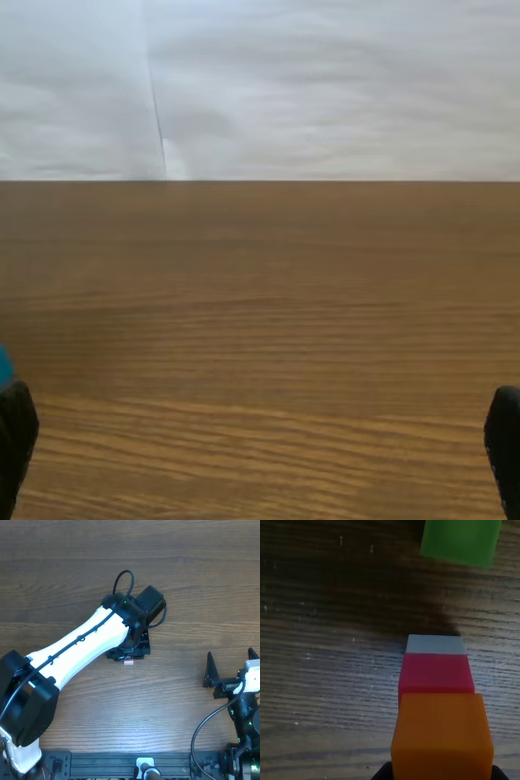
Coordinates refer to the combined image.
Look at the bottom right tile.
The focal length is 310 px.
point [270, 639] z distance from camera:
0.159 m
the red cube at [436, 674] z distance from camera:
0.109 m
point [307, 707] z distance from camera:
0.173 m
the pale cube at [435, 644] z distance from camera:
0.136 m
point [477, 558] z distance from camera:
0.106 m
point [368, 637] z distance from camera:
0.153 m
